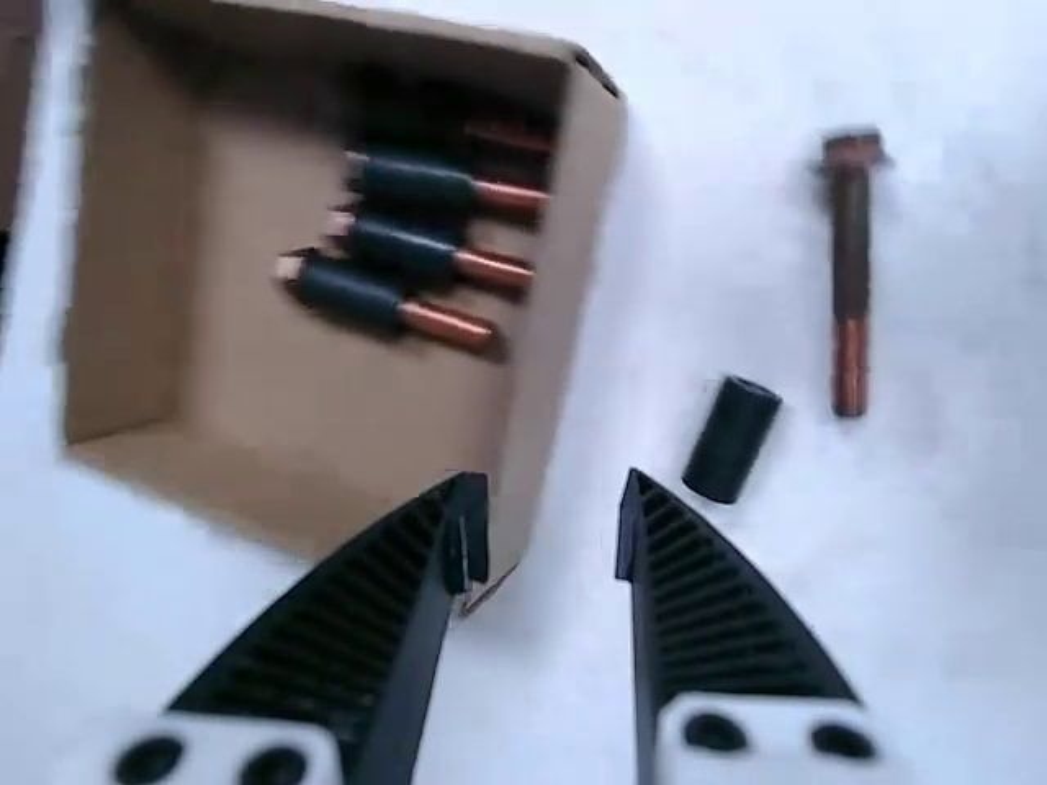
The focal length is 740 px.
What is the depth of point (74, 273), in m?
0.234
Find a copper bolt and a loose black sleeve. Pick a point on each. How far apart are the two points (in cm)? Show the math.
Copper bolt: pixel (849, 272), depth ≈ 19.9 cm
Loose black sleeve: pixel (730, 440), depth ≈ 21.0 cm
Offset in the image plane ≈ 5.4 cm
Depth offset = 21.0 - 19.9 = 1.1 cm
Total distance = √(offset in the image plane² + depth offset²) = √(5.4² + 1.1²) = 5.5 cm
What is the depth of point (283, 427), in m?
0.275
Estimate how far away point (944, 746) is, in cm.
21.7
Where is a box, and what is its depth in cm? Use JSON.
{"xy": [123, 262], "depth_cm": 24.9}
